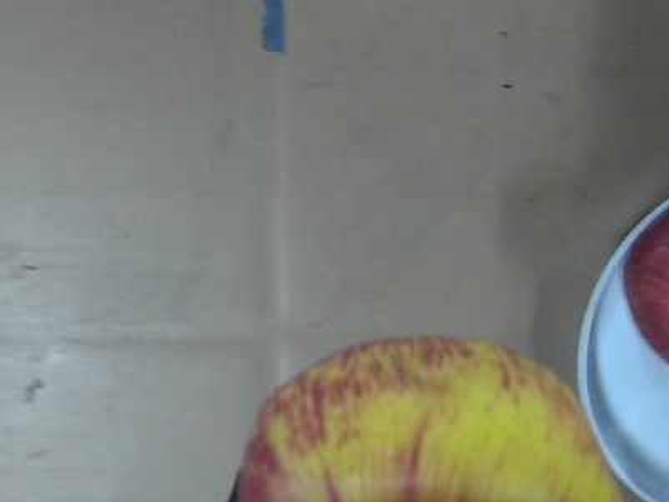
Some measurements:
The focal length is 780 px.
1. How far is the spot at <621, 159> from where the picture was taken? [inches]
Approximately 14.0 inches.
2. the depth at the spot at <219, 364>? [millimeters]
I'd estimate 376 millimeters.
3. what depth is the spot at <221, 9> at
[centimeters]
Estimated at 34.2 centimeters.
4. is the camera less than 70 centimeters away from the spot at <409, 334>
yes
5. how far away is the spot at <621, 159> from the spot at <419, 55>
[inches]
Approximately 4.1 inches.
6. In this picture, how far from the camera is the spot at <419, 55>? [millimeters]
346 millimeters, roughly.
